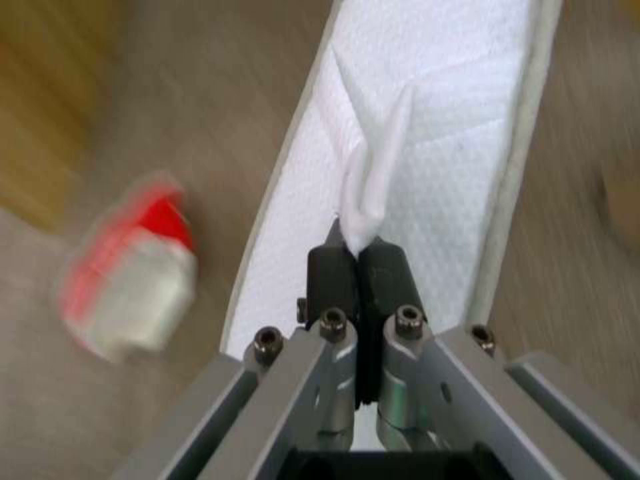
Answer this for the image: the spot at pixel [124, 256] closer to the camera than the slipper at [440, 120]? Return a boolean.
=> False
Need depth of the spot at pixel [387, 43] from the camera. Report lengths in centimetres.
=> ~19.1 cm
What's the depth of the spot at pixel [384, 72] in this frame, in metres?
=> ~0.185 m
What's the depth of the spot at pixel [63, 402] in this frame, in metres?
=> ~0.330 m
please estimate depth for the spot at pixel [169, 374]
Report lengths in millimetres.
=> ~315 mm
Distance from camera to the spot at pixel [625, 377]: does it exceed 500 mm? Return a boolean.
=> False
